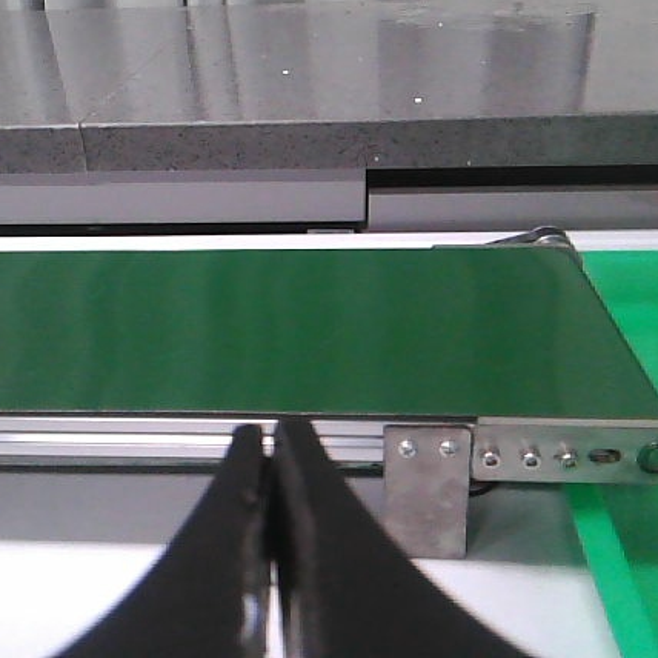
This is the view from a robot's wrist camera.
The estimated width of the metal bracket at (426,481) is 3.4 cm.
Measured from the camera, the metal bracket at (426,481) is 30.9 cm away.
